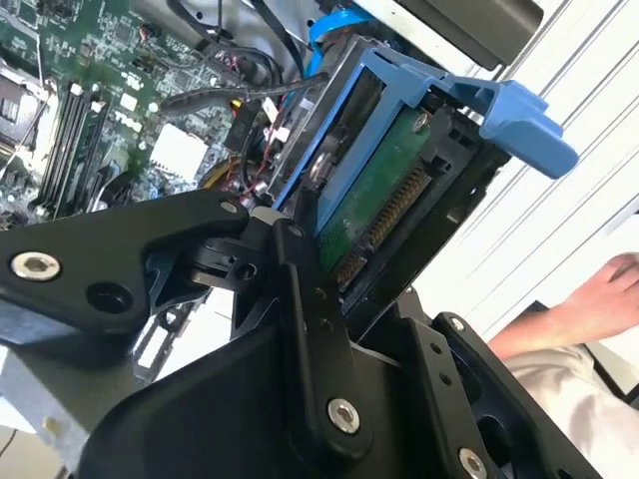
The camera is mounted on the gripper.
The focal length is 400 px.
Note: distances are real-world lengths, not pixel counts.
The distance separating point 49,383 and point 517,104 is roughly 4.2 inches.
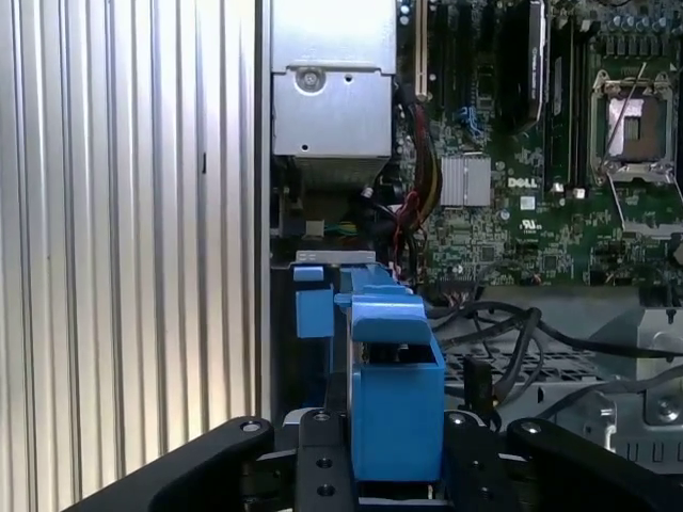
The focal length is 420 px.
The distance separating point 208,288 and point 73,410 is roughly 6.5 inches.
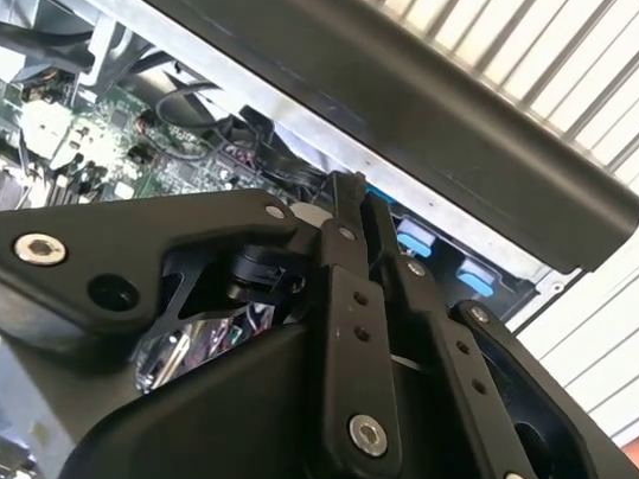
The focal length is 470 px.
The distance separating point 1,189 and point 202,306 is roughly 14.5 inches.
